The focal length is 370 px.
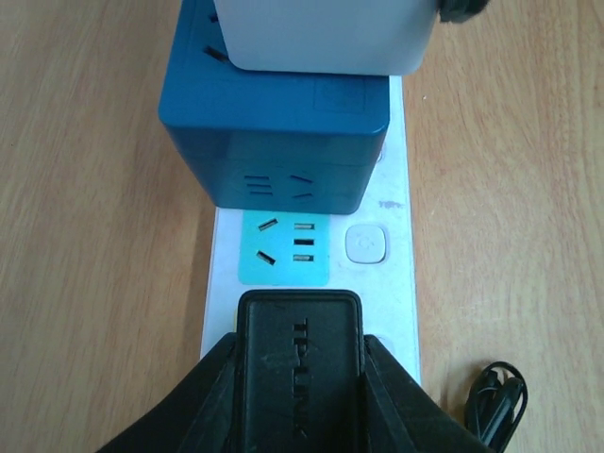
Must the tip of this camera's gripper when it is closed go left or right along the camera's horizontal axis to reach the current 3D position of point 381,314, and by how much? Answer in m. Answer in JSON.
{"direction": "right", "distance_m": 0.029}

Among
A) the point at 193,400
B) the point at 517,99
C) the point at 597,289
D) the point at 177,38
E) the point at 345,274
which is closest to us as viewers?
the point at 193,400

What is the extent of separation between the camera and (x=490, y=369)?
0.497ft

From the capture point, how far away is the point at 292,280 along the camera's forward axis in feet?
0.450

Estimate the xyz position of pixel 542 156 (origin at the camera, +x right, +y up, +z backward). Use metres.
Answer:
(0.123, 0.034, -0.186)

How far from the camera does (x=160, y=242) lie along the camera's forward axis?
0.572ft

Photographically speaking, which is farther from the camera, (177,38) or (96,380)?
(96,380)

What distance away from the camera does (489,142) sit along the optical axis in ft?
0.619

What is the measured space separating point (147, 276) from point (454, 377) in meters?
0.142

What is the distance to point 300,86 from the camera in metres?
0.093

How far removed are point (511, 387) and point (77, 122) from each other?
0.239 meters

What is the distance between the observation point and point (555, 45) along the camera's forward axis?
207mm

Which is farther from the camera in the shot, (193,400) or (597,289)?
(597,289)

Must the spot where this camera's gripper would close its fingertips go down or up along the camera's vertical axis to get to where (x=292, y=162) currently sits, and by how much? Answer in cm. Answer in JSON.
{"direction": "up", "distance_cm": 5.1}

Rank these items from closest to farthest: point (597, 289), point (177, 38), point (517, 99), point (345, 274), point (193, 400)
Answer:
point (193, 400) < point (177, 38) < point (345, 274) < point (597, 289) < point (517, 99)

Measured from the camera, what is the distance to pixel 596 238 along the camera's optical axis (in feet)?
0.564

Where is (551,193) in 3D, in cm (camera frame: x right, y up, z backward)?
(12.4, 1.5, -17.9)

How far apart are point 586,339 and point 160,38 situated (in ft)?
0.866

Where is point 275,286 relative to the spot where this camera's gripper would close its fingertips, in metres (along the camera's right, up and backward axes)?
(-0.009, 0.011, -0.041)

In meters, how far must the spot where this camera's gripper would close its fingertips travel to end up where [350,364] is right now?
0.019

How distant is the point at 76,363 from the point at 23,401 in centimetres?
2.5

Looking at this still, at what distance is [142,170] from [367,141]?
135mm

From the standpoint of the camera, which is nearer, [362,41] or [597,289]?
[362,41]

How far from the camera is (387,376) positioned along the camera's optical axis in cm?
7.1

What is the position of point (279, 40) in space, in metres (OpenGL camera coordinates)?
(-0.004, 0.041, -0.083)

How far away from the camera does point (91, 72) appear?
0.206 m

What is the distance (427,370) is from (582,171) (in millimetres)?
127
